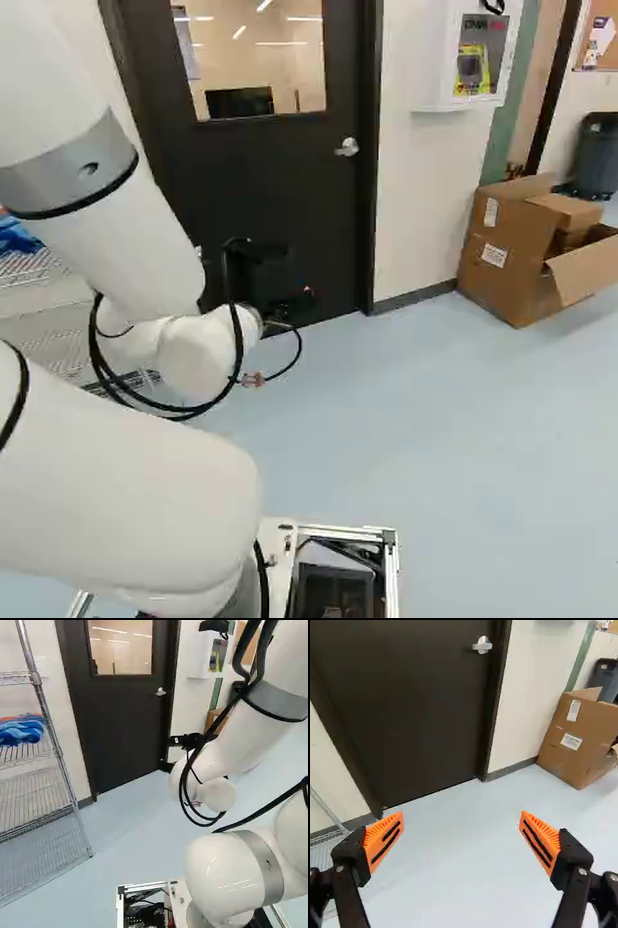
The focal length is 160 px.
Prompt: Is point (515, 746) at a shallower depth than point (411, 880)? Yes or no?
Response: No

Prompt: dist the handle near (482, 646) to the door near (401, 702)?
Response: roughly 51.5 cm

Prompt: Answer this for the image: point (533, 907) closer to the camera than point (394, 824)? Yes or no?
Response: No

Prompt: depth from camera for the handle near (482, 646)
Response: The depth is 82.0 cm.

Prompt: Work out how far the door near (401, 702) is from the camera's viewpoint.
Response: It's about 85.2 cm away.

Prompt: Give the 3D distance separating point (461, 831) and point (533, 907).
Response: About 53.2 cm.

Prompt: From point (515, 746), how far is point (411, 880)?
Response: Estimated: 127.7 cm.

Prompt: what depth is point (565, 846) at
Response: Roughly 11.7 cm.

